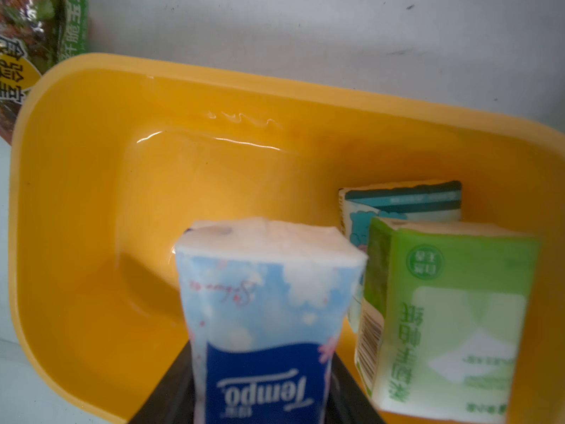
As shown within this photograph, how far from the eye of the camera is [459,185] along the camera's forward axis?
0.123 meters

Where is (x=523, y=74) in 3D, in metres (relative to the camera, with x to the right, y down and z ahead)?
(0.124, -0.067, 0.137)

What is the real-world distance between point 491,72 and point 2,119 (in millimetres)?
275

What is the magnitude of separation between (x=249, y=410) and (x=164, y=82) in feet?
0.367

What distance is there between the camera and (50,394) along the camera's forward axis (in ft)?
0.638

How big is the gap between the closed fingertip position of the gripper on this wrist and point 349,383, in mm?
37

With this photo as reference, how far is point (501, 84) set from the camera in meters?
0.138

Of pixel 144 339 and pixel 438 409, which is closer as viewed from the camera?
pixel 438 409

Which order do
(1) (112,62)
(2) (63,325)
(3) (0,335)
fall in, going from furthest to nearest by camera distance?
1. (3) (0,335)
2. (2) (63,325)
3. (1) (112,62)

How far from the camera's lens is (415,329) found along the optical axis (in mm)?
98

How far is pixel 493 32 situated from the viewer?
13.6 cm

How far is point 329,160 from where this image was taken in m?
0.148

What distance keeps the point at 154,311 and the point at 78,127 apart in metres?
0.126

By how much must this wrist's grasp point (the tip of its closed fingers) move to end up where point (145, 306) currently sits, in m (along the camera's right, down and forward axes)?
(-0.095, 0.017, 0.077)

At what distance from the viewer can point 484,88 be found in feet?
0.457

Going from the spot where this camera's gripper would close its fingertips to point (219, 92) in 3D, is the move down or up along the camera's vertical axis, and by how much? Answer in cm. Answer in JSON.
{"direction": "up", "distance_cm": 9.7}

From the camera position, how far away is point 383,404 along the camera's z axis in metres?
0.106

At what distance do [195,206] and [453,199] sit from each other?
145 mm

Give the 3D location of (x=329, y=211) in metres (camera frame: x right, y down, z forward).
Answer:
(0.029, 0.000, 0.153)

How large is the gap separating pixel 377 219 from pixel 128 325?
6.85 inches

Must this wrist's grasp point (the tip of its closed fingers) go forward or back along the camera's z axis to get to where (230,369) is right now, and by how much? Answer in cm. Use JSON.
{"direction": "back", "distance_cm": 3.6}

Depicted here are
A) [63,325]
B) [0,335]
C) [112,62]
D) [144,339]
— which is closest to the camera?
[112,62]

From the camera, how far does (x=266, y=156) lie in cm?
15.1

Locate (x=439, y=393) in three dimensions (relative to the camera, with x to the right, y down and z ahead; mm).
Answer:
(62, 67, 101)

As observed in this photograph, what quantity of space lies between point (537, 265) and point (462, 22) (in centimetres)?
11.8

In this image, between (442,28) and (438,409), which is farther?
(442,28)

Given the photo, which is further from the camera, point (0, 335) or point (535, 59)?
point (0, 335)
